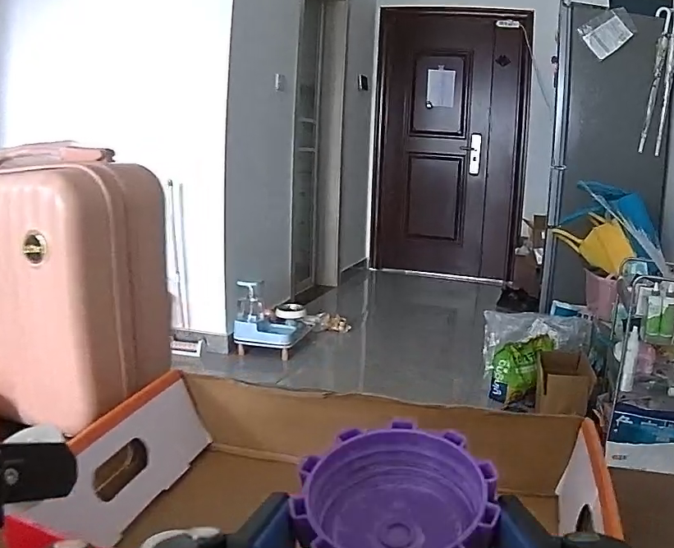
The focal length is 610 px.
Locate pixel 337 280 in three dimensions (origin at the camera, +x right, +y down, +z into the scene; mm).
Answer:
(5, 44, 4084)

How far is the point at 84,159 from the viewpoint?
20.14 inches

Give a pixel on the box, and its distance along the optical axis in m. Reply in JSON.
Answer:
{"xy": [283, 425], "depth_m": 0.462}

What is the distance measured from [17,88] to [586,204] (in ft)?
9.982

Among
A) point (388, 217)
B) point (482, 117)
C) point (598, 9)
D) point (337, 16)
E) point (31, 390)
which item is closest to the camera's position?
point (31, 390)

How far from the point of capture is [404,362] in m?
2.887

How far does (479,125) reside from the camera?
14.249 ft

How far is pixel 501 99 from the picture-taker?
425.5 centimetres

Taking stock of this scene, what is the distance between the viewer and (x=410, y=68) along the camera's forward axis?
443.0cm

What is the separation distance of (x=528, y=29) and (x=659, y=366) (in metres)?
3.190

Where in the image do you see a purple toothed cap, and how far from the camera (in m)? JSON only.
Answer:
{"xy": [396, 531], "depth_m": 0.130}

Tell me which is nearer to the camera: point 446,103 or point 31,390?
point 31,390

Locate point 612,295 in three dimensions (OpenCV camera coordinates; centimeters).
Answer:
(103.0, 6.0, 214.1)

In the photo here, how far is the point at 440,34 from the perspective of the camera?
430.4 cm

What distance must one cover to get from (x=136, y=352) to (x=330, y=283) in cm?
355.0

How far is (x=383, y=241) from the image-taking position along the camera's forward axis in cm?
475.3

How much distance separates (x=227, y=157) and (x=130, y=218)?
2.325m

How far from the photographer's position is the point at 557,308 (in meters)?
2.685

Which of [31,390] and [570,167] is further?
[570,167]
